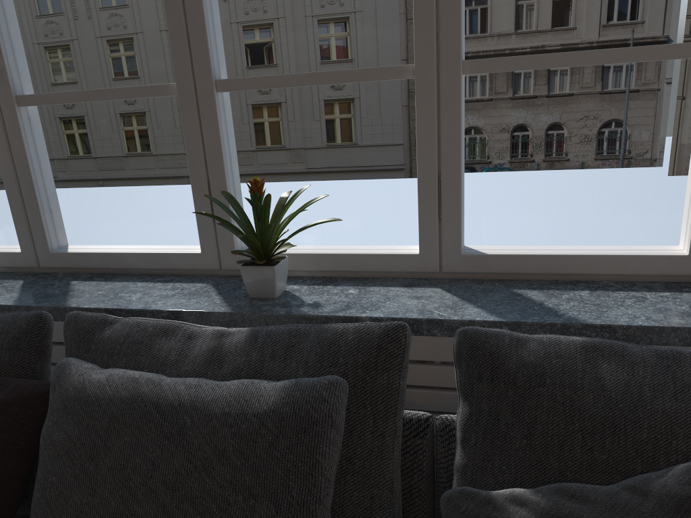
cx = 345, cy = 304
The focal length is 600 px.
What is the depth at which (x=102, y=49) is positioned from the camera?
5642 centimetres

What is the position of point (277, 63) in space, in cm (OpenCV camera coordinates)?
(-637, -2239, 5547)

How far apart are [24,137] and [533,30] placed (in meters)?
54.8

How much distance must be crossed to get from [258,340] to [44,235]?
1144 mm

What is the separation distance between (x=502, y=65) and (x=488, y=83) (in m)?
55.1

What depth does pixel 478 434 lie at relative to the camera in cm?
112

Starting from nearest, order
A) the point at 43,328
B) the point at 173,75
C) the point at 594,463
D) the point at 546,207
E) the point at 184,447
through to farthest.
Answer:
the point at 594,463
the point at 184,447
the point at 43,328
the point at 546,207
the point at 173,75

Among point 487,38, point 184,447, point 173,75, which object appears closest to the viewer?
point 184,447

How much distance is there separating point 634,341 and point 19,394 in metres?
1.35

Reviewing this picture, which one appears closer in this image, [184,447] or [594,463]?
[594,463]

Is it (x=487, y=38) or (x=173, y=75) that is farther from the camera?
(x=173, y=75)

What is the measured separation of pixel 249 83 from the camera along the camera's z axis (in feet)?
5.48

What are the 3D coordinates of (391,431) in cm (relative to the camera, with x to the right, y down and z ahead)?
(9, 25, 119)

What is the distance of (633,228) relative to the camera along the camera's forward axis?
40.3 metres

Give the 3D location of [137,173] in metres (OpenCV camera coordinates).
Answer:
(-20.77, -13.04, 59.72)

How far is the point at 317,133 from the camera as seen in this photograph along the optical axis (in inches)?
2231

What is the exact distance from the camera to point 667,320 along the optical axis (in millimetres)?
1322

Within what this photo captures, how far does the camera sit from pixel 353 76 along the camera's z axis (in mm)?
1592

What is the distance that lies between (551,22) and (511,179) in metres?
12.8

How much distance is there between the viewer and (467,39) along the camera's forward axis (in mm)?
51525

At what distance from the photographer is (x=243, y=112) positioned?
188ft

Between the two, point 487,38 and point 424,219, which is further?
point 487,38

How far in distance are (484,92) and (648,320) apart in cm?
5546
